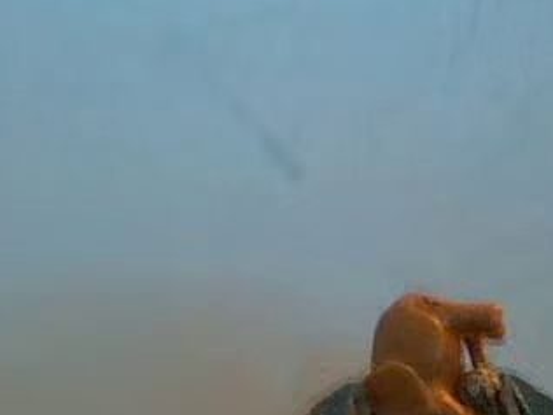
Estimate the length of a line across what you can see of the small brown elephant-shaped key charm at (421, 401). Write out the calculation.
Physical size ≈ 1.6 cm
Edge pixels: (364, 389), (472, 412)
Size in the image = √((472 − 364)² + (412 − 389)²) = 110 px
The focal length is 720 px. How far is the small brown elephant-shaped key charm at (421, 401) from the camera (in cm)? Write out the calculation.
Depth = focal length × physical size / size in the image = 720 × 1.6 / 110 = 10.5 cm
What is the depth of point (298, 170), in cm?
16.2
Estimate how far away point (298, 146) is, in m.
0.161
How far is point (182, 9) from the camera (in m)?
0.145
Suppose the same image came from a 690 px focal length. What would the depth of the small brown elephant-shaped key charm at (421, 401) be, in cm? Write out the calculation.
Depth = focal length × physical size / size in the image = 690 × 1.6 / 110 = 10.0 cm
